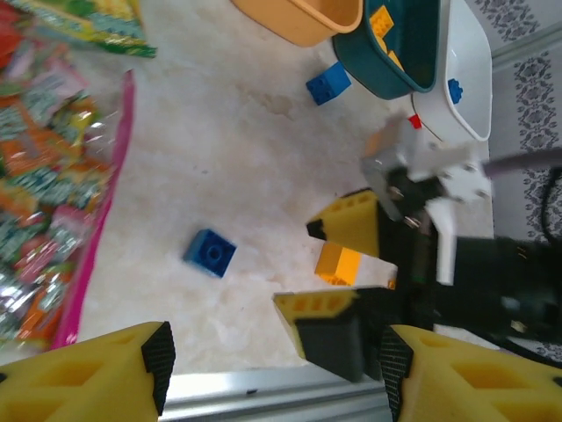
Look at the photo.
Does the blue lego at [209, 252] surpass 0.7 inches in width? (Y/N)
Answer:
Y
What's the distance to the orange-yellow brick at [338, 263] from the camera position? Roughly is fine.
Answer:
The depth is 15 inches.
